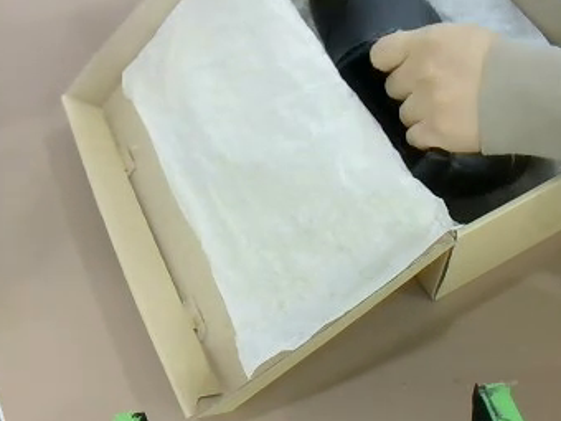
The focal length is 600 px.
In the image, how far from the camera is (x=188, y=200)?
485 mm

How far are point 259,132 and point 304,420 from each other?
0.215 meters

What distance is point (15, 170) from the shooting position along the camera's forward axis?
1.841ft

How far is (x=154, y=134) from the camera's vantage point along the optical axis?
52.1 cm

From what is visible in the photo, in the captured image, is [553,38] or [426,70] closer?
[426,70]

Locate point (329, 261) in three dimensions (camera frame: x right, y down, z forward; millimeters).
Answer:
(32, 34, 392)

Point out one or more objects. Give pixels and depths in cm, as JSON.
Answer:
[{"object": "shoe", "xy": [362, 7], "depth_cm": 45.7}, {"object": "box", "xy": [146, 238], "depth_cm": 49.6}]

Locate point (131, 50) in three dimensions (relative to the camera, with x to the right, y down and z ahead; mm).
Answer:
(-142, -152, 541)

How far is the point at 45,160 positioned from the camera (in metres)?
0.561

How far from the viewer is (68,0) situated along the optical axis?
0.678m

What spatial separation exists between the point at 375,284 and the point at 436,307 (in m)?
0.110

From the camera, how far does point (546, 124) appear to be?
328mm

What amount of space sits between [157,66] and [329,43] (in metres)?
0.164

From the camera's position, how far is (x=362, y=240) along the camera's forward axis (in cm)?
37.8

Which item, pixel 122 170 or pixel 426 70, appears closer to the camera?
pixel 426 70

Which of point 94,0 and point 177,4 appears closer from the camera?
point 177,4

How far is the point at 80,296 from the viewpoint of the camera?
487 mm

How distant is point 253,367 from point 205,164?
0.167m
